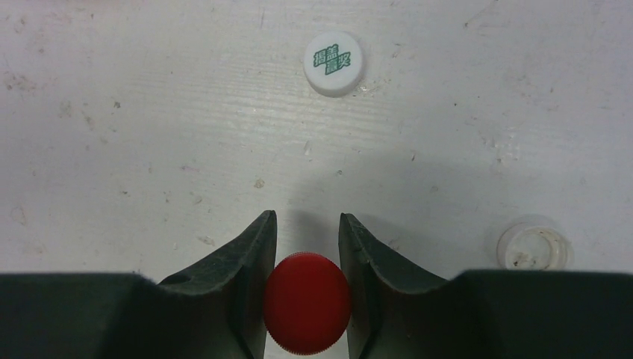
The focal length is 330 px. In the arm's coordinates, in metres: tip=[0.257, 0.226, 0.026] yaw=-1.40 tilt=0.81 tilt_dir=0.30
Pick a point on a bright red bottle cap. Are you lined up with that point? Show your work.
Bright red bottle cap: pixel (307, 301)
Going straight down, the gripper lands at: (314, 210)
Offset right in the picture: about 0.007 m, ignoring height (the point only appears left of the landing spot because of the viewpoint)
Offset up in the picture: about -0.016 m
Picture right, in the arm's axes = (cos(yaw), sin(yaw)) = (cos(-1.40), sin(-1.40)) = (0.170, -0.985)
Picture up, in the arm's axes = (-sin(yaw), cos(yaw)) = (0.985, 0.170)
Move = offset right * picture right + offset up * picture up = 0.007 * (0.170, -0.985) + (-0.016) * (0.985, 0.170) = (-0.015, -0.010) m
Goal = tip + move = (0.257, 0.226) + (-0.015, -0.010) = (0.242, 0.216) m
Distance to move = sqrt((-0.015)^2 + (-0.010)^2) = 0.018 m
Lined up (within 0.02 m)? 0.018 < 0.02, so yes
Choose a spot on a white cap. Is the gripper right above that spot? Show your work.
White cap: pixel (333, 63)
Going straight down, the gripper lands at: (314, 210)
Offset right in the picture: about 0.011 m
Offset up in the picture: about 0.073 m
Picture right, in the arm's axes = (cos(yaw), sin(yaw)) = (cos(-1.40), sin(-1.40)) = (0.170, -0.985)
Picture up, in the arm's axes = (-sin(yaw), cos(yaw)) = (0.985, 0.170)
Move = offset right * picture right + offset up * picture up = 0.011 * (0.170, -0.985) + 0.073 * (0.985, 0.170) = (0.074, 0.002) m
Goal = tip + move = (0.257, 0.226) + (0.074, 0.002) = (0.331, 0.228) m
Distance to move = sqrt(0.074^2 + 0.002^2) = 0.074 m
Lined up (within 0.02 m)? 0.074 >= 0.02, so no
